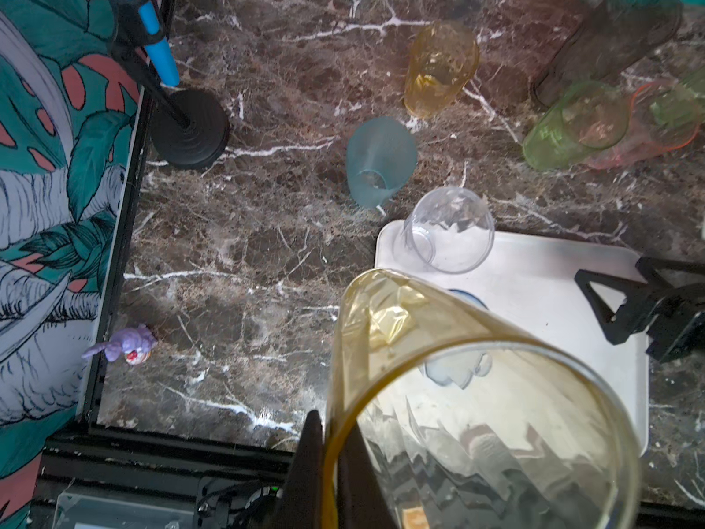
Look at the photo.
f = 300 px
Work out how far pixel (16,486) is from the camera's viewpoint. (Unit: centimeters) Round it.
~35 centimeters

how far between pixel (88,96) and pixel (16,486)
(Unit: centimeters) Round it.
~48 centimeters

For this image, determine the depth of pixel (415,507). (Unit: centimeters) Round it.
~12 centimeters

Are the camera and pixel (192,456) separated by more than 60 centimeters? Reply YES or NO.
NO

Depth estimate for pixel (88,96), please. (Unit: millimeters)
~374 millimeters

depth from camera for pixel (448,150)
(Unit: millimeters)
~461 millimeters

